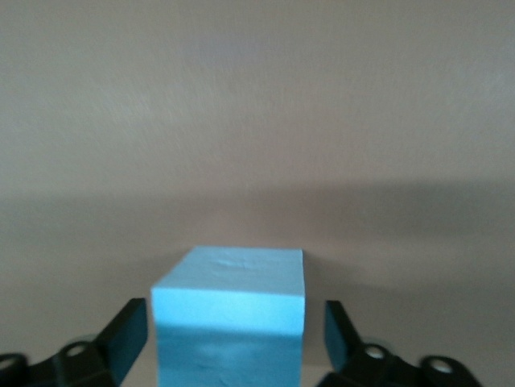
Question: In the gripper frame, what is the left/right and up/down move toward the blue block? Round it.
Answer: Left by 0.00 m and up by 0.02 m.

